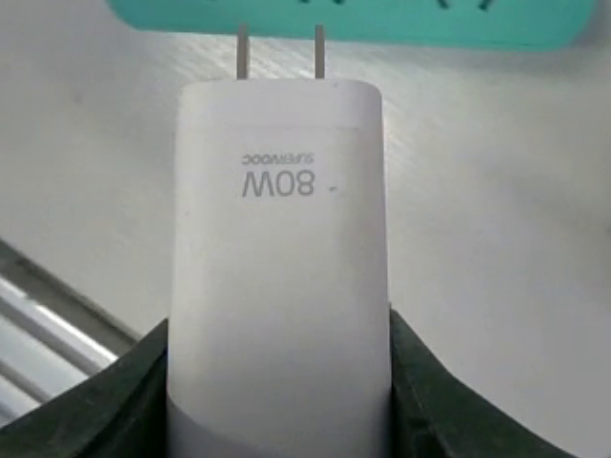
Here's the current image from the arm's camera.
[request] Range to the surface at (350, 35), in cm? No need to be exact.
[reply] 22 centimeters
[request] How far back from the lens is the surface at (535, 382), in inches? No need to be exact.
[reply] 10 inches
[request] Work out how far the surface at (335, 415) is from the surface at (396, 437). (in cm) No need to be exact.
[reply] 1 centimeter
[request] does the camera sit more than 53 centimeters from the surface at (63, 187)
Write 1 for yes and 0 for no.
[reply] 0
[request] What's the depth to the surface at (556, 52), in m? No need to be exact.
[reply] 0.23 meters
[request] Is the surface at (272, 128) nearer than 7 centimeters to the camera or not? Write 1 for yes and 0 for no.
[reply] 0
